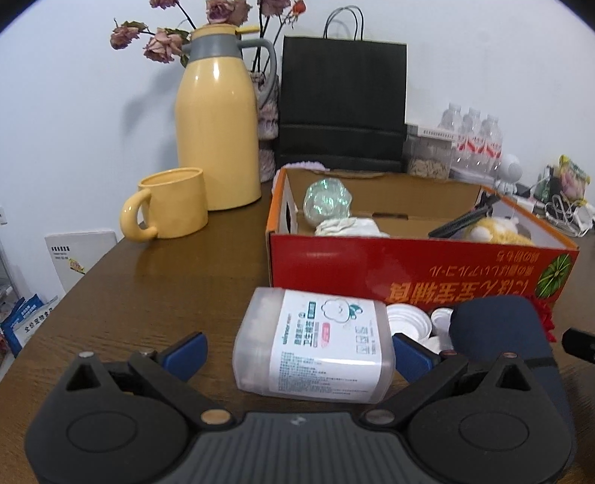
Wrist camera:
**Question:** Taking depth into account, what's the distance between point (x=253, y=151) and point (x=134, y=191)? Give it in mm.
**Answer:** 475

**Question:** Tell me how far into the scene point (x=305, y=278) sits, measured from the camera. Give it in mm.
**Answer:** 190

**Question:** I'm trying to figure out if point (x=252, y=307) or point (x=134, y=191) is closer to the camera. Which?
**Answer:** point (x=252, y=307)

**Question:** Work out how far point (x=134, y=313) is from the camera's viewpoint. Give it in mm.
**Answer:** 208

